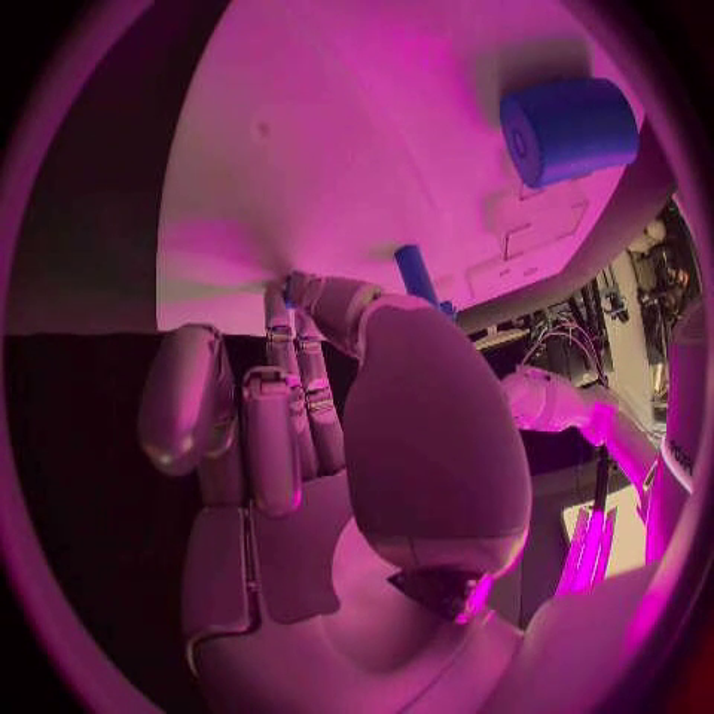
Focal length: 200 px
Q1. distance the bar at (417, 275) and the surface at (470, 237)
[A] 5.0 inches
[B] 2.6 inches
[C] 9.5 inches
A1. B

Q2. So how far away from us is the surface at (244, 296) in this picture?
[A] 11.7 inches
[B] 5.8 inches
[C] 2.9 inches
[D] 23.5 inches
A2. B

Q3. Of the surface at (485, 341) and the surface at (481, 176), which lies nearer to the camera?
[A] the surface at (485, 341)
[B] the surface at (481, 176)
A3. B

Q4. Camera distance of the bar at (417, 275)?
[A] 6.7 inches
[B] 4.6 inches
[C] 13.9 inches
[D] 9.6 inches
A4. B

